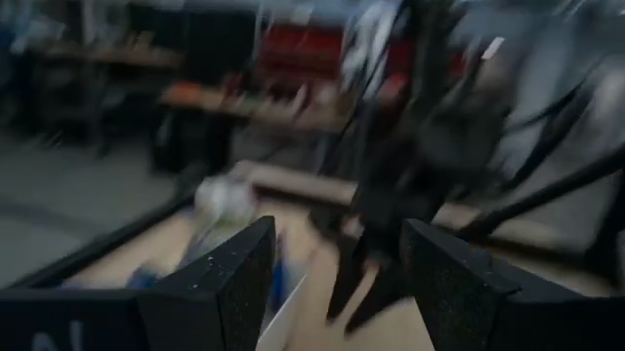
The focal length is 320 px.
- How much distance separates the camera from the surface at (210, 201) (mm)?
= 550
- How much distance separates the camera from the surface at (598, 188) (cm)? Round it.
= 53
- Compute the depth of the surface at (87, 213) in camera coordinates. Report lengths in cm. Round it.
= 216
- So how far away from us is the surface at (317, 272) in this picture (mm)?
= 463
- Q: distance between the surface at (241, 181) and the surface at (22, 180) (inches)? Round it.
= 109
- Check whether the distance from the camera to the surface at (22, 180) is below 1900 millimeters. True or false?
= false
